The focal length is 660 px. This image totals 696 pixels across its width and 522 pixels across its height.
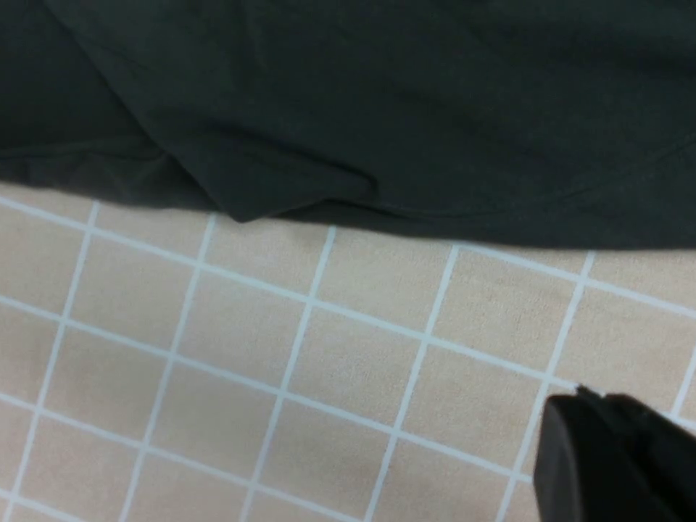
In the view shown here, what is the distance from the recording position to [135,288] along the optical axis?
0.860 feet

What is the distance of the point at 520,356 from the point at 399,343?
0.149 feet

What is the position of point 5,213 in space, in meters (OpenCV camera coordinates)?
(-0.138, -0.019, 0.268)

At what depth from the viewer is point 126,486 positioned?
265 millimetres

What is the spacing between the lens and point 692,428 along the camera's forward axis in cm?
23.8

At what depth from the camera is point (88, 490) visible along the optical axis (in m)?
0.267

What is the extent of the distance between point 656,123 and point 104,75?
0.676 ft

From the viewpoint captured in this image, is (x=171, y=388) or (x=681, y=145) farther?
(x=171, y=388)

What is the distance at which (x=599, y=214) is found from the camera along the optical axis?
0.778 ft

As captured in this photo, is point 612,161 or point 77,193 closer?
point 612,161

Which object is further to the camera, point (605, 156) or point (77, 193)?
point (77, 193)

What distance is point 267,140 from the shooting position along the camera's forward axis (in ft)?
0.800

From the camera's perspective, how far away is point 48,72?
262mm

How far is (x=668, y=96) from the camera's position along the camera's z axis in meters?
0.233

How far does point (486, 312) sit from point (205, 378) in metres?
0.112

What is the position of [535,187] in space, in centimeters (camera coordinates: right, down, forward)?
(6.8, -2.7, 23.9)

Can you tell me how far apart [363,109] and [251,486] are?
0.501 ft

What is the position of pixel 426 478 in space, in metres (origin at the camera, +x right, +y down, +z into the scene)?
(0.030, 0.083, 0.251)

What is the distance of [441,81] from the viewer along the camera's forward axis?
24.3cm

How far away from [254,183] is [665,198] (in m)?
0.147

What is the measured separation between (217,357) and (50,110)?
0.387 feet
